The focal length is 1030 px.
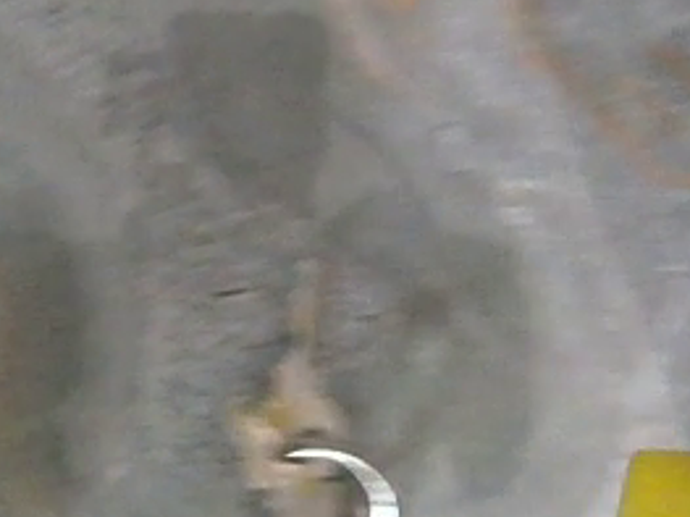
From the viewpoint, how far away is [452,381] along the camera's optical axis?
0.466ft

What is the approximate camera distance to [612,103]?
139 millimetres

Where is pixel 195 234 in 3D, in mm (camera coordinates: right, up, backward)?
(-20, 3, -135)

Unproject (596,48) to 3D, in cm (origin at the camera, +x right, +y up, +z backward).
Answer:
(3.3, 2.8, -13.8)

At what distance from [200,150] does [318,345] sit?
0.030 meters

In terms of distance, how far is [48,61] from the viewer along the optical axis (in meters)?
0.129

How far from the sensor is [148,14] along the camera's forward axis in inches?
5.10

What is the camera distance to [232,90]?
0.132 metres

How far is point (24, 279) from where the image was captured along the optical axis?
0.436 ft

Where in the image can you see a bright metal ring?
[350,502]

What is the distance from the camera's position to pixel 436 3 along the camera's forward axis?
0.440 ft

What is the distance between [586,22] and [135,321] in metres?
0.071

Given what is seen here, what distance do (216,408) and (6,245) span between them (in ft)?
0.115

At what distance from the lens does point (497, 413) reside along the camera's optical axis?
14.3cm
